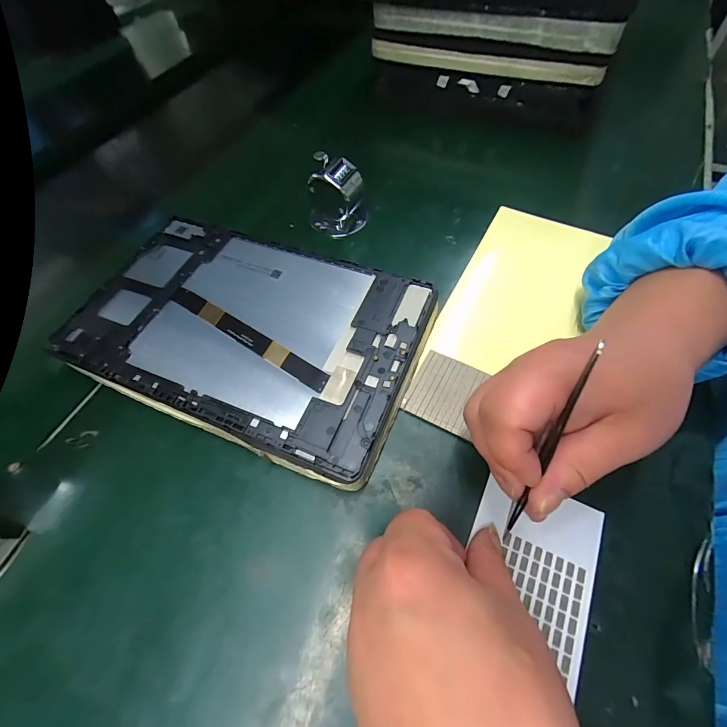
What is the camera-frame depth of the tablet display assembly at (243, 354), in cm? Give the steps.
Edges: (57, 330), (378, 460)
Physical size across the view: about 25.0 cm
Size in the image = sqrt((378 - 57)^2 + (460 - 330)^2) = 346 px
Focal length: about 360 px
Depth = focal length * physical size / size in the image = 360 * 25.0 / 346 = 26.0 cm
